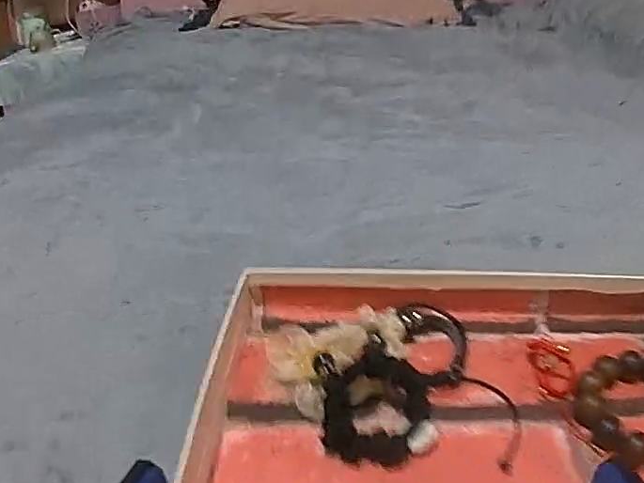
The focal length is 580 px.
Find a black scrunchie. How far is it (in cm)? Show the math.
Location: (403, 388)
Edges: (367, 343), (381, 465)
Apparent size = √((381 − 367)² + (465 − 343)²) = 123 px
Physical size ≈ 6.9 cm
Depth = focal length × physical size / apparent size = 580 × 6.9 / 123 = 32.5 cm
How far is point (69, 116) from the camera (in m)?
0.792
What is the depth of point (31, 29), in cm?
161.9
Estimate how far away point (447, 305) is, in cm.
40.9
